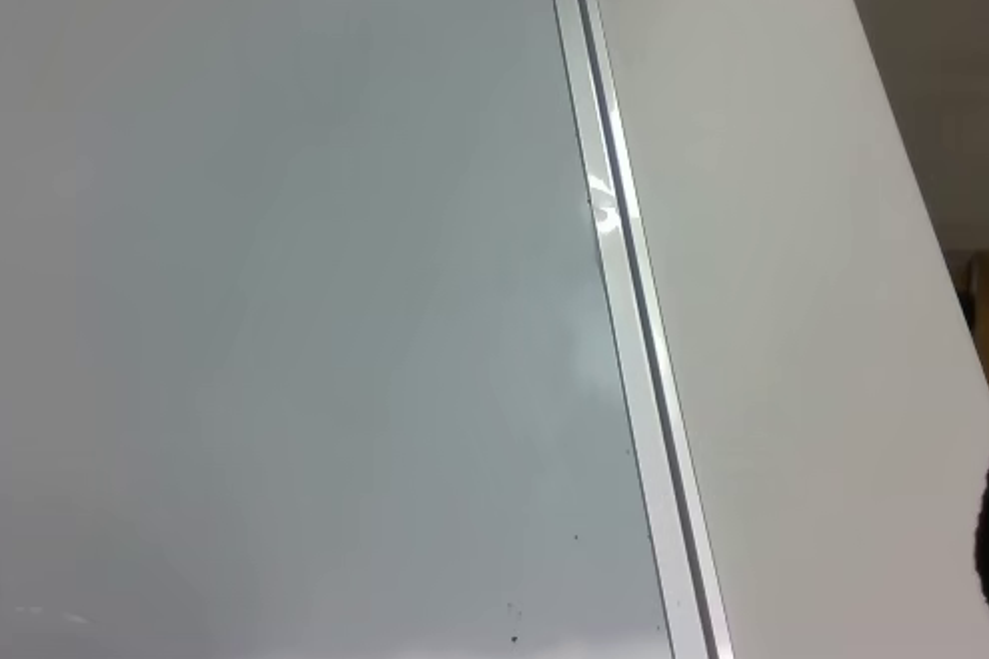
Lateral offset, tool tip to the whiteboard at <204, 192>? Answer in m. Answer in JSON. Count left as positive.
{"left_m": 0.091}
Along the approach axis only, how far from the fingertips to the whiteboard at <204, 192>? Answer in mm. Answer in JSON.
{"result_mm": 295}
